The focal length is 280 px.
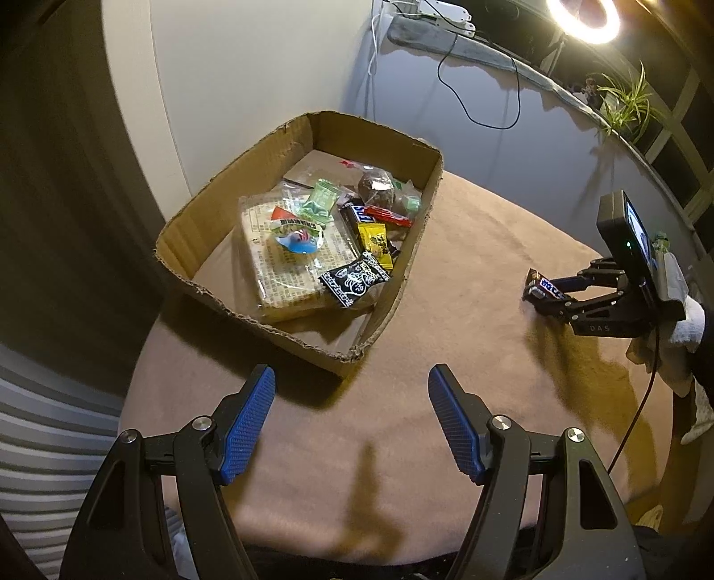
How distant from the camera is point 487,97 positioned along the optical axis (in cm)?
50.6

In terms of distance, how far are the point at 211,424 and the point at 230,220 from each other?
0.718ft

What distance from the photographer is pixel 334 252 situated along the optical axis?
0.691 ft

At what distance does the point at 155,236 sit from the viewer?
0.610 ft

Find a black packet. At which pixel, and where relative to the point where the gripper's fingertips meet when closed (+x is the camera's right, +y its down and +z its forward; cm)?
(355,281), offset (0.1, -4.9, 6.1)

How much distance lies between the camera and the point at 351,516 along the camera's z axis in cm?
15.1

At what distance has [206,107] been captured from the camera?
16.5 cm

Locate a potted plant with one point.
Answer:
[625, 107]

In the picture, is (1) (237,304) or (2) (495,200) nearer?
(1) (237,304)

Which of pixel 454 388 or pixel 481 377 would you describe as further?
pixel 481 377

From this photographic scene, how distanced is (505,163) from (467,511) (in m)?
0.85

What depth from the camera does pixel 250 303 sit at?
19.8 centimetres

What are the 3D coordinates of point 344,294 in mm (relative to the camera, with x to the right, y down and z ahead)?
(-7, -5, 187)

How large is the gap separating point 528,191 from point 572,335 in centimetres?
66.8

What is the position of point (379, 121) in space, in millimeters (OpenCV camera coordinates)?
(74, -529, 673)

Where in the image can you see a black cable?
(518, 91)

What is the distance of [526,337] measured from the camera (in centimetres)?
24.3

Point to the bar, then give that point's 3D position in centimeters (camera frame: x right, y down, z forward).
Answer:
[542,287], at (20.7, -1.7, 25.0)

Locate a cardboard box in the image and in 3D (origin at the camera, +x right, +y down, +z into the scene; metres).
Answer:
[402,268], at (0.035, -0.025, 0.196)

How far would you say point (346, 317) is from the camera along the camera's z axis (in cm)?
22.4

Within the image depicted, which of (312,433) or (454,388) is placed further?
(312,433)

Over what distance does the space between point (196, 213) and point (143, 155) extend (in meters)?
0.07
